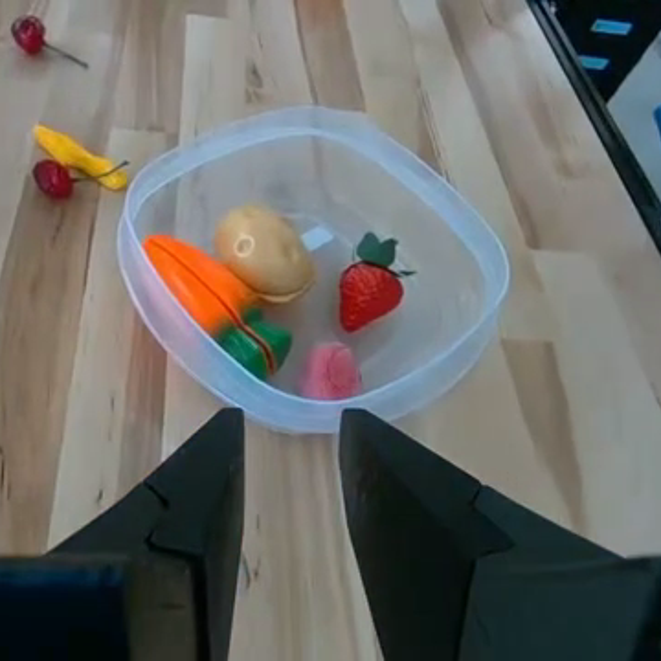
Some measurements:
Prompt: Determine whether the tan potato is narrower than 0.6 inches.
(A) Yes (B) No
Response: (B) No

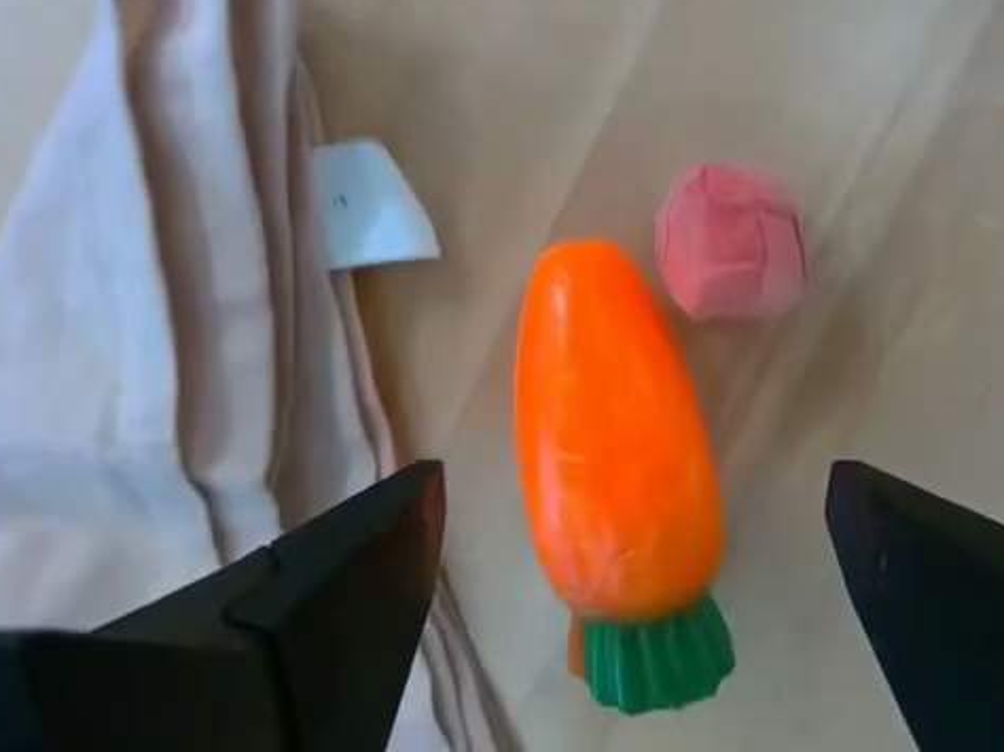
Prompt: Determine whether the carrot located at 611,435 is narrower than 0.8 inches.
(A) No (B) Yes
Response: (A) No

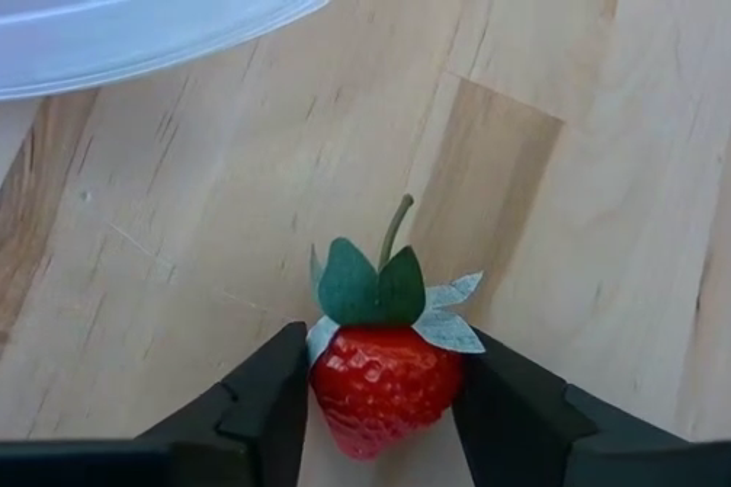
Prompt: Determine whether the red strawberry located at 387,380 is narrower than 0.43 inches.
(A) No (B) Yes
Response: (A) No

